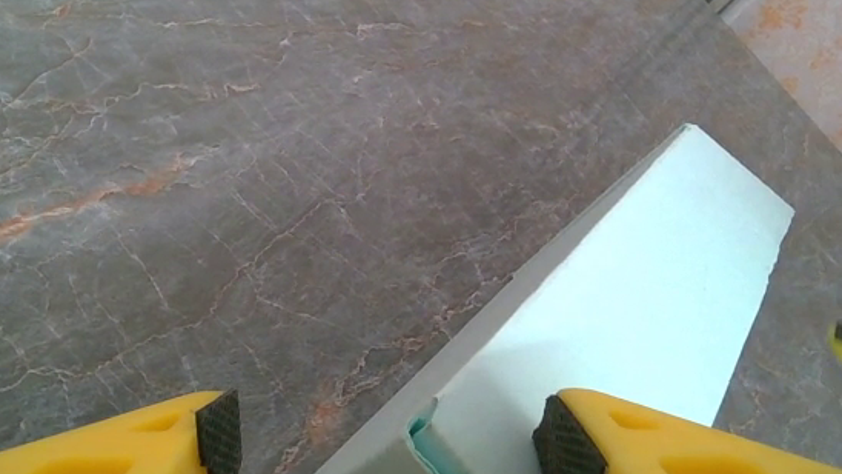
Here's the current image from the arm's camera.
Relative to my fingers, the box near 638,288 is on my right.
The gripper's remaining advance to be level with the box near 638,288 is 4 centimetres.
